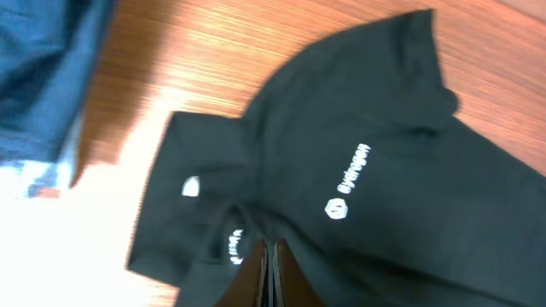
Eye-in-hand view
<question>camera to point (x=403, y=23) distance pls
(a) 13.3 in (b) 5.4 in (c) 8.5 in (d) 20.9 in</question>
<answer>a</answer>
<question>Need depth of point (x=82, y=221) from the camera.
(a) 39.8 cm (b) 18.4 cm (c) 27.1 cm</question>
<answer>c</answer>
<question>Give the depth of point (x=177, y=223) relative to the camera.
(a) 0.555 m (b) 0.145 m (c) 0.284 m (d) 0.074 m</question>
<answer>c</answer>
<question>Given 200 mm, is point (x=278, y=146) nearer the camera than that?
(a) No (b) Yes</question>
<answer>a</answer>
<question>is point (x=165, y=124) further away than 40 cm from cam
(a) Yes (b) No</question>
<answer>b</answer>
